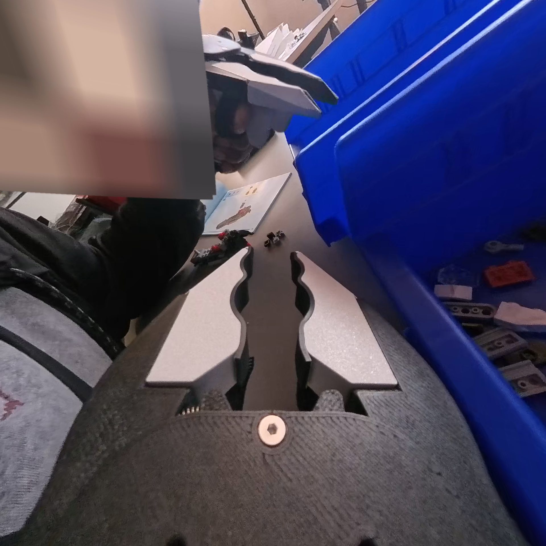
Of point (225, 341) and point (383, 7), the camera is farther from point (383, 7).
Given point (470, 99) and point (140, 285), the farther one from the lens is point (140, 285).
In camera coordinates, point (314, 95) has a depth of 22.5 centimetres.
